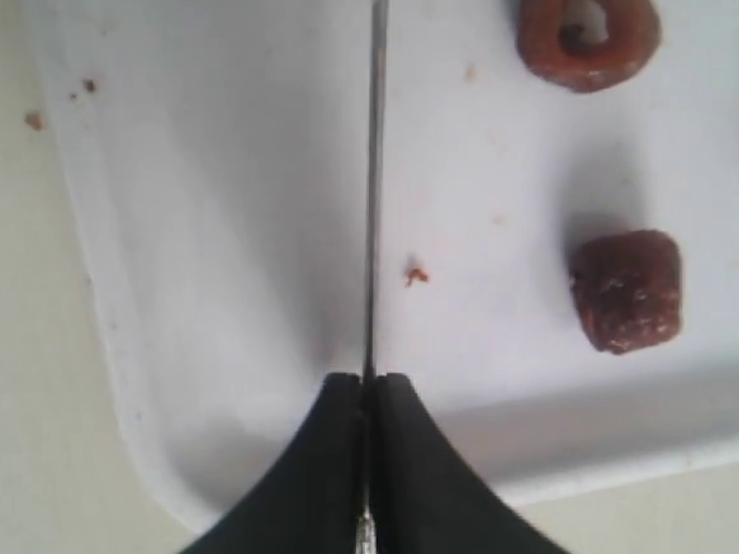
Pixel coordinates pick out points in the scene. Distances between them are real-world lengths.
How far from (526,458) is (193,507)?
0.07 metres

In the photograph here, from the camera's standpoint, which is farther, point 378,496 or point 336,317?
point 336,317

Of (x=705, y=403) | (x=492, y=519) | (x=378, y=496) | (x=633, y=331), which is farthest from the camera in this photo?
(x=705, y=403)

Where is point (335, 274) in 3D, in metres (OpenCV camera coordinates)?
(-0.007, -0.001, 0.130)

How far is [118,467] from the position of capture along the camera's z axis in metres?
0.13

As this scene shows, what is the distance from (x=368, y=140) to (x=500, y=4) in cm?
3.7

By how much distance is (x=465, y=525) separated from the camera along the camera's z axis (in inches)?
2.82

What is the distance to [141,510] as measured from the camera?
13.7 cm

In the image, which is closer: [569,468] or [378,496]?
[378,496]

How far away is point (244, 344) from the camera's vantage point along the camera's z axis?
0.429 feet

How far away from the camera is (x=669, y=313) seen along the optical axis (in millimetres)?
123

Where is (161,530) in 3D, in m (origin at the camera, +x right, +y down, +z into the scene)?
(-0.045, 0.055, 0.139)

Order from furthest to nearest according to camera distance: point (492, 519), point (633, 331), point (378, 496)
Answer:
point (633, 331)
point (378, 496)
point (492, 519)

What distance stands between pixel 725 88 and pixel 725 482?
95mm

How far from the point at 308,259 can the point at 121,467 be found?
5.9cm

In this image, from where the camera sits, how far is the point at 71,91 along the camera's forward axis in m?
0.11

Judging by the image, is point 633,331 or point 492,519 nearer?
point 492,519

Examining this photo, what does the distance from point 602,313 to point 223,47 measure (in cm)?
9.0

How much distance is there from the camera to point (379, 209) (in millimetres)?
128

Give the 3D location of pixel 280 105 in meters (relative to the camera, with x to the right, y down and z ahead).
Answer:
(-0.017, -0.033, 0.119)

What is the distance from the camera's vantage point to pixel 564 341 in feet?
0.46

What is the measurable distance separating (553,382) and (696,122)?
64mm

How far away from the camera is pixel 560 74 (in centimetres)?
11.5
